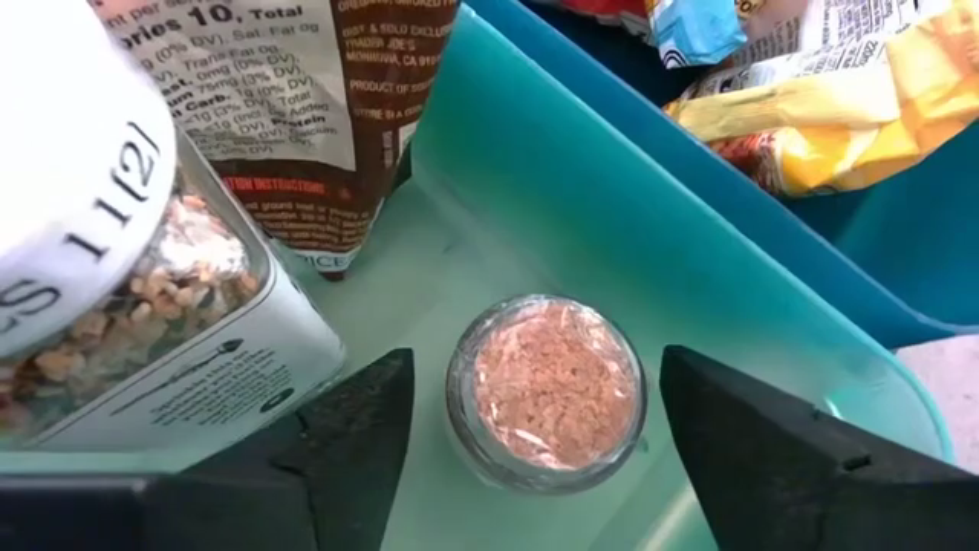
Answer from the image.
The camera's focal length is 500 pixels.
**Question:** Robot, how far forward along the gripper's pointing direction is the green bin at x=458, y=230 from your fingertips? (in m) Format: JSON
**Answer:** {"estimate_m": 0.059}

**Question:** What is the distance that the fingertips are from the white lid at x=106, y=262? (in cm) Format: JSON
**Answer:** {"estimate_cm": 8.0}

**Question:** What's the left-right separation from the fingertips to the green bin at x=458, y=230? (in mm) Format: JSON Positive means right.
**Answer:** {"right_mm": -22}

